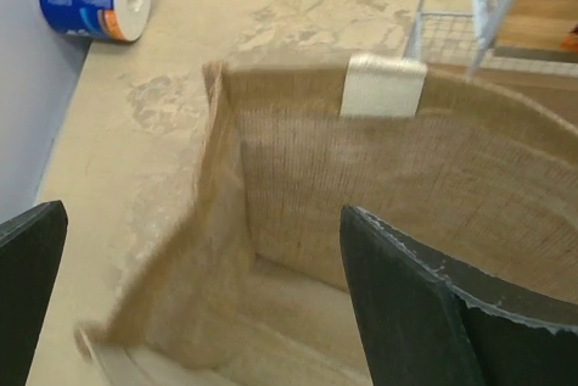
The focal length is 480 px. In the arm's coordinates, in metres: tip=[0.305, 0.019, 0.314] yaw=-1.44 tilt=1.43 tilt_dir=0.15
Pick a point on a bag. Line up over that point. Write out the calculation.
Bag: pixel (234, 325)
Going straight down, the gripper lands at: (258, 361)
Gap right in the picture ≈ -0.019 m
Gap up in the picture ≈ 0.029 m
Picture right, in the arm's axes = (cos(yaw), sin(yaw)) = (cos(-1.44), sin(-1.44)) = (0.130, -0.991)
Picture up, in the arm's axes = (-sin(yaw), cos(yaw)) = (0.991, 0.130)
Move = gap right · picture right + gap up · picture up = -0.019 · (0.130, -0.991) + 0.029 · (0.991, 0.130) = (0.026, 0.023) m
Target = tip + move = (0.305, 0.019) + (0.026, 0.023) = (0.331, 0.042) m
Distance to move = √(0.026² + 0.023²) = 0.035 m
Already lined up (within 0.02 m)? 0.035 ≥ 0.02, so no
